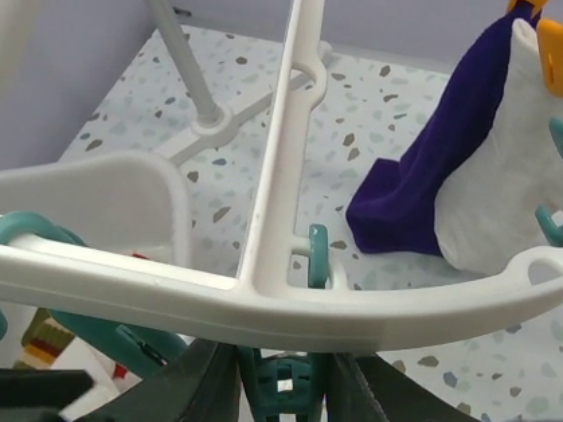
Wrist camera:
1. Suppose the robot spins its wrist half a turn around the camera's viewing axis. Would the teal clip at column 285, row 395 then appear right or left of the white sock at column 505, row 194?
right
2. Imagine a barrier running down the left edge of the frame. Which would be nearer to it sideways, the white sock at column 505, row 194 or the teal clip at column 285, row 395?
the teal clip
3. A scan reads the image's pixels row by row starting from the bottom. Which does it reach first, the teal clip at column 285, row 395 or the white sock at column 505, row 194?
the teal clip
